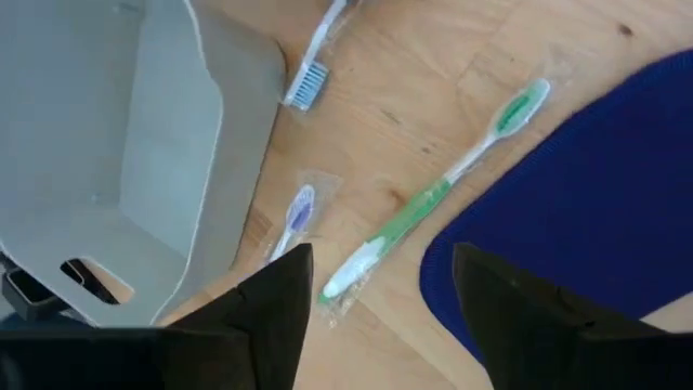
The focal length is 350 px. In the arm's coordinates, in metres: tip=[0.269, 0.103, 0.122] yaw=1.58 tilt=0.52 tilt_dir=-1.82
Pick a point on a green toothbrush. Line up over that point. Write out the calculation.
Green toothbrush: at (433, 200)
Where the gripper would land: (458, 192)
Error right in the image ≈ -0.012 m
Error up in the image ≈ -0.005 m
Image right, in the arm's axes = (cos(yaw), sin(yaw)) = (cos(1.58), sin(1.58)) = (-0.009, 1.000)
Image up, in the arm's axes = (-sin(yaw), cos(yaw)) = (-1.000, -0.009)
Move = error right × image right + error up × image up = -0.012 × (-0.009, 1.000) + (-0.005) × (-1.000, -0.009) = (0.005, -0.012) m
New position = tip + move = (0.269, 0.103) + (0.005, -0.012) = (0.274, 0.091) m
Length of the move = √(0.005² + (-0.012)²) = 0.013 m
Lined up before the move (within 0.02 m)? 0.013 < 0.02, so yes
